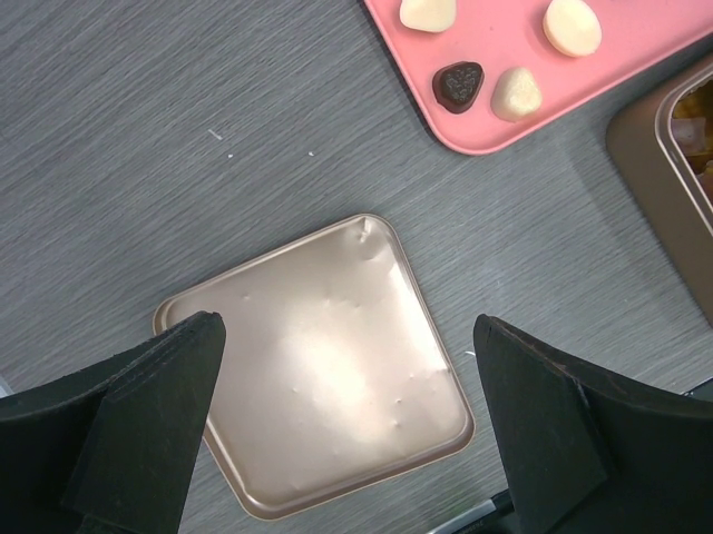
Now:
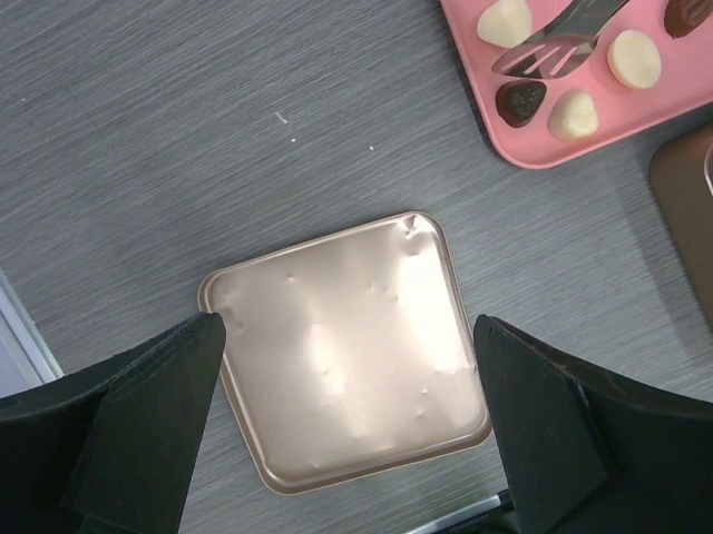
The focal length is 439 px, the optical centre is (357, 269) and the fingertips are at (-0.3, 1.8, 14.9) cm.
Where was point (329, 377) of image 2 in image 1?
[300, 394]
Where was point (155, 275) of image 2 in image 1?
[110, 309]
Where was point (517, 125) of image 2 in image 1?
[458, 110]
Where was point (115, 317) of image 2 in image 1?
[76, 357]
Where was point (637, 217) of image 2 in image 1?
[601, 191]
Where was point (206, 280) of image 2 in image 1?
[161, 308]
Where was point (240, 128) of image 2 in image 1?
[176, 150]
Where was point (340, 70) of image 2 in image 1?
[268, 78]
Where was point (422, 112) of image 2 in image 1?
[358, 110]
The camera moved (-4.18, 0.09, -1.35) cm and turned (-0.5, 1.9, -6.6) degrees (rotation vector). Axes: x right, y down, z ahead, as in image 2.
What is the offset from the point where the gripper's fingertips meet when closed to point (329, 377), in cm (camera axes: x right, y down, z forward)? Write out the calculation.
Same point in image 1: (300, 394)
Lens distortion: small
Corrected for the turn = (300, 394) rotated by (0.5, -1.9, 6.6) degrees = (271, 382)
Shift in x = 271 − 329 = -58 px
Pixels from centre = 271 − 357 = -86 px
Depth = (focal length × move right − pixels from centre × move ahead) ÷ shift = (439 × (-4.18) − (-86) × (-1.35)) ÷ (-58) = (-1835.02 − 116.1) ÷ (-58) = -1951.12 ÷ (-58) = 33.6 cm
Right of the camera = (x − centre x) × depth ÷ focal length = (329 − 357) × 33.6 ÷ 439 = -2.1 cm
Down from the camera = (y − centre y) × depth ÷ focal length = (377 − 269) × 33.6 ÷ 439 = 8.3 cm
From the fingertips = (right, down, depth) − fingertips = (-2.1, 8.3, 33.6) − (-0.3, 1.8, 14.9) = (-1.8, 6.5, 18.7) cm
Between the fingers? no
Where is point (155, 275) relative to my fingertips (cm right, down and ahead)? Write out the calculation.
Same point in image 1: (110, 309)
Lens distortion: small
Corrected for the turn = (110, 309) rotated by (0.5, -1.9, 6.6) degrees = (88, 276)
Shift in x = 88 − 155 = -67 px
Pixels from centre = 88 − 357 = -269 px
Depth = (focal length × move right − pixels from centre × move ahead) ÷ shift = (439 × (-4.18) − (-269) × (-1.35)) ÷ (-67) = (-1835.02 − 363.15) ÷ (-67) = -2198.17 ÷ (-67) = 32.8 cm
Right of the camera = (x − centre x) × depth ÷ focal length = (155 − 357) × 32.8 ÷ 439 = -15.1 cm
Down from the camera = (y − centre y) × depth ÷ focal length = (275 − 269) × 32.8 ÷ 439 = 0.4 cm
From the fingertips = (right, down, depth) − fingertips = (-15.1, 0.4, 32.8) − (-0.3, 1.8, 14.9) = (-14.8, -1.4, 17.9) cm
Between the fingers? no
